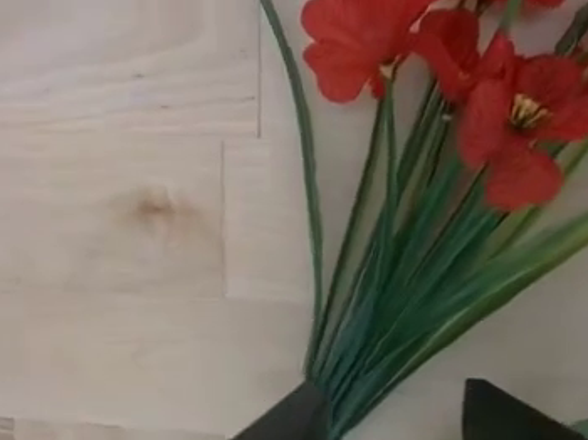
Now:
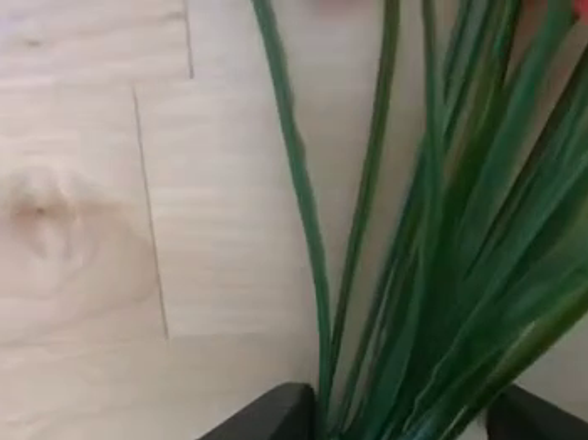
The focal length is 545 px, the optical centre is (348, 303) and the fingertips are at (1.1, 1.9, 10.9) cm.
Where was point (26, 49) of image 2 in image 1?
[159, 110]
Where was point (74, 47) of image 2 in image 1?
[189, 111]
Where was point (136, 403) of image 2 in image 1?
[202, 337]
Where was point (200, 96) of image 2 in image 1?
[262, 149]
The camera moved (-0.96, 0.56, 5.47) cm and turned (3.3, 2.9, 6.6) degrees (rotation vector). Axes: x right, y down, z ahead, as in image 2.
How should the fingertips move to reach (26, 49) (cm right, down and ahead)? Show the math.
In image 1: (159, 110)
Lens distortion: small
Corrected for the turn = (159, 110) rotated by (-3.3, -2.9, -6.6) degrees = (112, 166)
Parallax in y = 166 - 49 = 117 px
Pixels from centre = 166 - 303 = -137 px
Depth = (focal length · move down - pixels from centre · move ahead) / parallax = (545 · 0.56 - (-137) · 5.47) / 117 = (305.2 - (-749.39)) / 117 = 1054.59 / 117 = 9.0 cm
Right of the camera = (x - centre x) · depth / focal length = (26 - 348) · 9.0 / 545 = -5.3 cm
Down from the camera = (y - centre y) · depth / focal length = (49 - 303) · 9.0 / 545 = -4.2 cm
From the fingertips = (right, down, depth) - fingertips = (-5.3, -4.2, 9.0) - (1.1, 1.9, 10.9) = (-6.4, -6.1, -1.9) cm
Between the fingers? no
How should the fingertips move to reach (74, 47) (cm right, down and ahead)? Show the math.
In image 1: (189, 111)
Lens distortion: small
Corrected for the turn = (189, 111) rotated by (-3.3, -2.9, -6.6) degrees = (142, 164)
Parallax in y = 164 - 47 = 117 px
Pixels from centre = 164 - 303 = -139 px
Depth = (focal length · move down - pixels from centre · move ahead) / parallax = (545 · 0.56 - (-139) · 5.47) / 117 = (305.2 - (-760.33)) / 117 = 1065.53 / 117 = 9.1 cm
Right of the camera = (x - centre x) · depth / focal length = (74 - 348) · 9.1 / 545 = -4.6 cm
Down from the camera = (y - centre y) · depth / focal length = (47 - 303) · 9.1 / 545 = -4.3 cm
From the fingertips = (right, down, depth) - fingertips = (-4.6, -4.3, 9.1) - (1.1, 1.9, 10.9) = (-5.7, -6.2, -1.8) cm
Between the fingers? no
